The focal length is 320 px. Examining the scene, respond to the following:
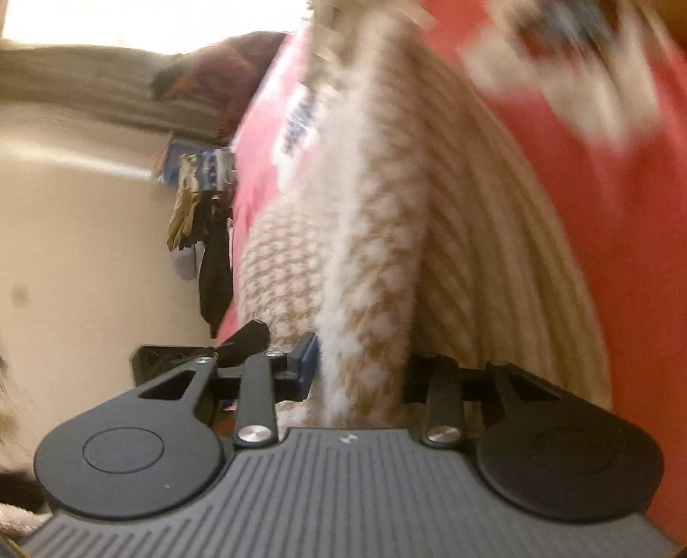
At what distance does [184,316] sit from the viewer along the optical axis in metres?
1.42

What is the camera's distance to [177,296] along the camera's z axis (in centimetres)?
145.5

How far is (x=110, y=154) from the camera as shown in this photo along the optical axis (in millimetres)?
1621

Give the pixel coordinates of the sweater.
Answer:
[365, 344]

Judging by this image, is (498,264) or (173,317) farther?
(173,317)

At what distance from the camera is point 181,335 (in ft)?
4.43

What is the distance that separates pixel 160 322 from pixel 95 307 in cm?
35.6

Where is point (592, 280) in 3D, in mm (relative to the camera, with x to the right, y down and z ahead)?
(136, 7, 141)

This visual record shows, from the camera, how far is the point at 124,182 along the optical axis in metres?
1.63

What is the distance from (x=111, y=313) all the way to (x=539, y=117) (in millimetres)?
1657

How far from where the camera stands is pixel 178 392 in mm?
72

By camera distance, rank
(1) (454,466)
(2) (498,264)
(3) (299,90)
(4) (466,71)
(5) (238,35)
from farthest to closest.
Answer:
(5) (238,35), (3) (299,90), (4) (466,71), (2) (498,264), (1) (454,466)

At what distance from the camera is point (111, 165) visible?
1.63 meters

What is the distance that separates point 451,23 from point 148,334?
5.146 ft

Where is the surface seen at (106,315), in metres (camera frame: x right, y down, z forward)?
(-1.159, 0.222, 1.159)

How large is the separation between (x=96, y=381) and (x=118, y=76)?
176.0cm

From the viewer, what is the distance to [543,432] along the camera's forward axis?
0.05m

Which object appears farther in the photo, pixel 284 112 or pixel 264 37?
pixel 264 37

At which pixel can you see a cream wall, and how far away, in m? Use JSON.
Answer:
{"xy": [86, 258], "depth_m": 1.224}
